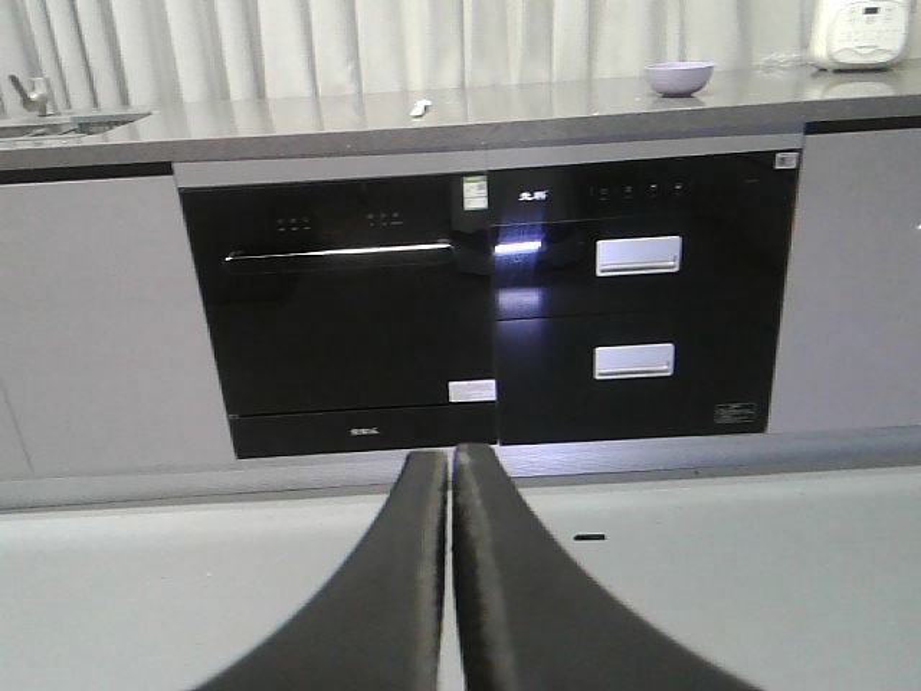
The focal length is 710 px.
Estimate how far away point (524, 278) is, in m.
1.439
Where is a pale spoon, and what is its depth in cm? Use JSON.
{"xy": [422, 107], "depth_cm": 147.1}
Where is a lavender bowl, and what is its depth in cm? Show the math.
Location: (681, 78)
Endpoints: (646, 79), (708, 79)
Size in pixels = 708 − 646 = 62 px
Physical size ≈ 11.4 cm
Distance from the camera = focal length × physical size / size in pixels = 710 × 11.4 / 62 = 130.5 cm
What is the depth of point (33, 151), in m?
1.312
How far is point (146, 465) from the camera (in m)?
1.583
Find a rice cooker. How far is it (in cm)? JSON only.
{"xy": [864, 33], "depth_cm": 157.2}
